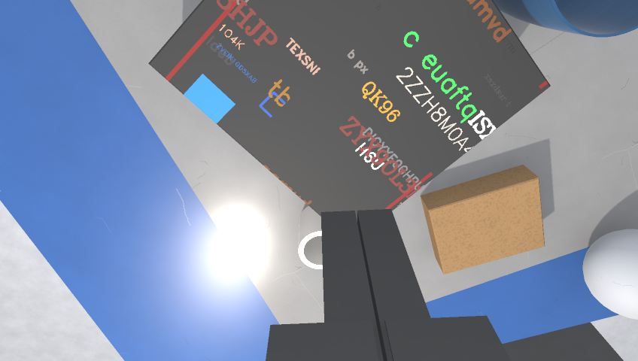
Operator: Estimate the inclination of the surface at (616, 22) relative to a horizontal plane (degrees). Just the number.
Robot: 90
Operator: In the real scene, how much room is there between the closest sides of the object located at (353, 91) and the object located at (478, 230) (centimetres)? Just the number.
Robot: 4.1
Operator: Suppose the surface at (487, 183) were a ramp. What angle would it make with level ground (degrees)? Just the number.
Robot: 90
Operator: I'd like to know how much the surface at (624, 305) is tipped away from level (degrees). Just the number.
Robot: 50
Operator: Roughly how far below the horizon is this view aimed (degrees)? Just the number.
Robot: 64
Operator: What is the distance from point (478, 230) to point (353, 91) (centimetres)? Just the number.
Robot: 15.5
